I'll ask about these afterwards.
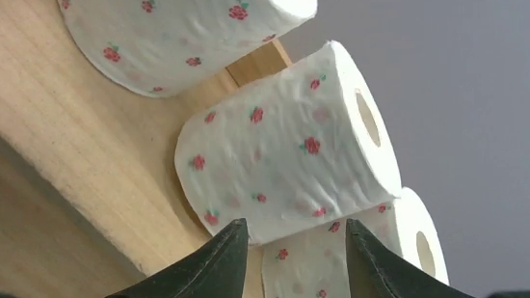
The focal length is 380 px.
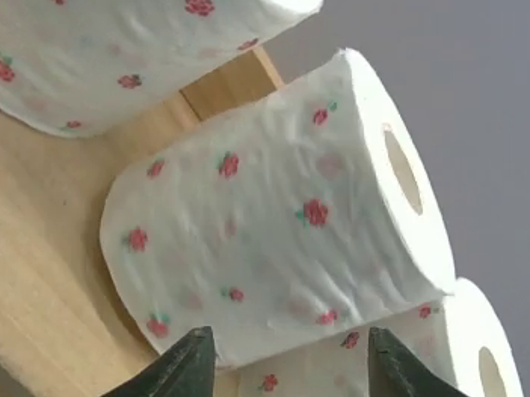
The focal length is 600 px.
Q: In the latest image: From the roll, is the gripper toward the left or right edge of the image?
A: Right
